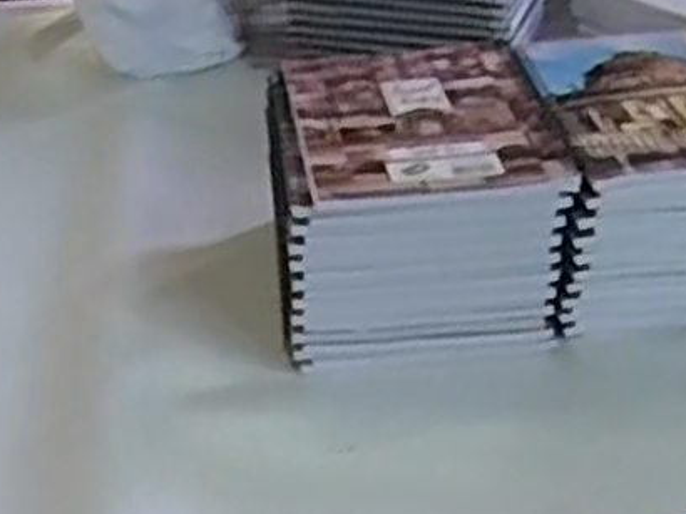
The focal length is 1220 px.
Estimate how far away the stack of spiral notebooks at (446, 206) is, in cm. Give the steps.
Opposite edges: (424, 50), (424, 348)
True size ≈ 18.7 cm
Apparent size = 348 − 50 = 298 px
Distance = focal length × true size / apparent size = 1220 × 18.7 / 298 = 76.6 cm
